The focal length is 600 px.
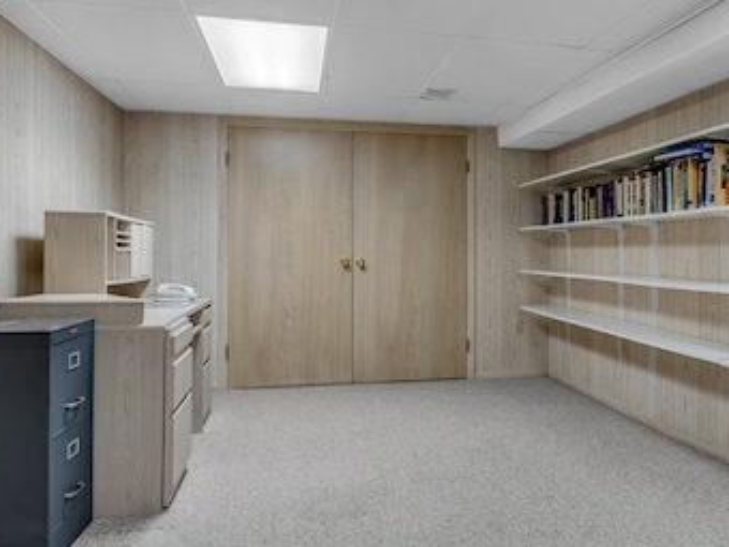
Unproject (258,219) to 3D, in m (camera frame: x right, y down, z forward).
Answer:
(-0.84, -0.46, 5.22)

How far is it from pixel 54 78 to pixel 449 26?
2330 mm

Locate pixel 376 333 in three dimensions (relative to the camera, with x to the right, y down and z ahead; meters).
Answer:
(0.14, 0.51, 5.30)

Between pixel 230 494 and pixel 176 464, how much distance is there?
0.92ft

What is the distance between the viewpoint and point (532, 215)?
212 inches

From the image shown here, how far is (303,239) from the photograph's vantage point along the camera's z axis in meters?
5.24

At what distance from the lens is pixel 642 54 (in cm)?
299

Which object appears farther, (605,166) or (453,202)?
(453,202)

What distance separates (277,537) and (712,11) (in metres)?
2.88

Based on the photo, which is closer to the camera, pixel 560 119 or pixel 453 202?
pixel 560 119

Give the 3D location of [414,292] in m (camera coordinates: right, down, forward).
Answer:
(0.47, 0.16, 5.32)

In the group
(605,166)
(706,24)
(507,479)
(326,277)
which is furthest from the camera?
(326,277)

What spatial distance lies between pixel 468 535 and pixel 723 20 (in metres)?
2.39

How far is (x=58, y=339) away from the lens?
2.42m

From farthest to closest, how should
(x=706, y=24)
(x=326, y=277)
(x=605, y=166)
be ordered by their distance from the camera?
(x=326, y=277), (x=605, y=166), (x=706, y=24)

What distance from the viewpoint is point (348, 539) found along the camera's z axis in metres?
2.45

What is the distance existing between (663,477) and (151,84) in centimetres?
393

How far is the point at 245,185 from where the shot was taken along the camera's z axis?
5.20 m

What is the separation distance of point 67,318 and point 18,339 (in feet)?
1.44

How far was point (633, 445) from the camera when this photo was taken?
11.1 ft

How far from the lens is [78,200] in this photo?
4158mm

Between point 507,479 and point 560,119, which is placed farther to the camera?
point 560,119

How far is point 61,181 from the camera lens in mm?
3872
